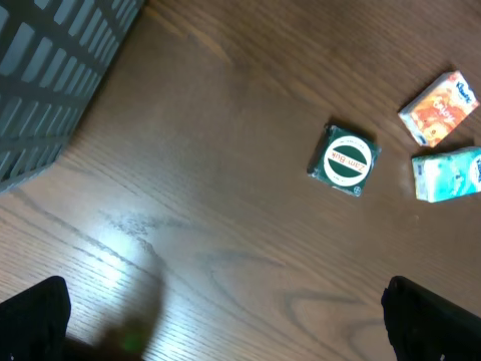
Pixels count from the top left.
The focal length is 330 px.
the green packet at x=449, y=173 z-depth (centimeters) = 36.7
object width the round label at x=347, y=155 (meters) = 0.054
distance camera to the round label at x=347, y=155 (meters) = 0.362
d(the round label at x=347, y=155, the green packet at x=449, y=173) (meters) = 0.121
